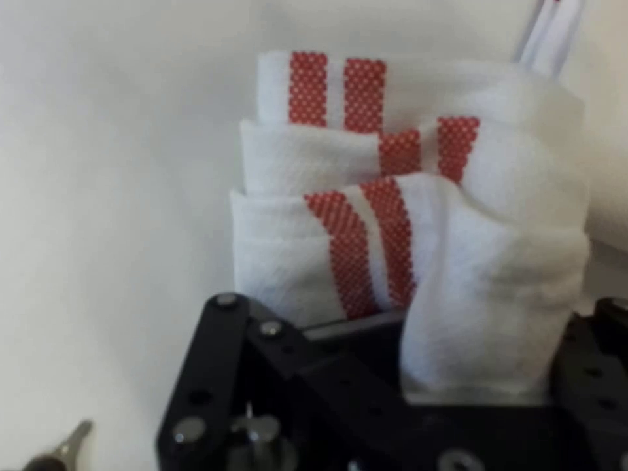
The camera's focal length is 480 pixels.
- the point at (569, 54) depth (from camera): 158 millimeters
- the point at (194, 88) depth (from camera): 172 millimeters
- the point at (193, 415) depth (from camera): 88 millimeters
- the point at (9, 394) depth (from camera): 171 millimeters
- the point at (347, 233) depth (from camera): 129 millimeters
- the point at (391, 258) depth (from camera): 133 millimeters
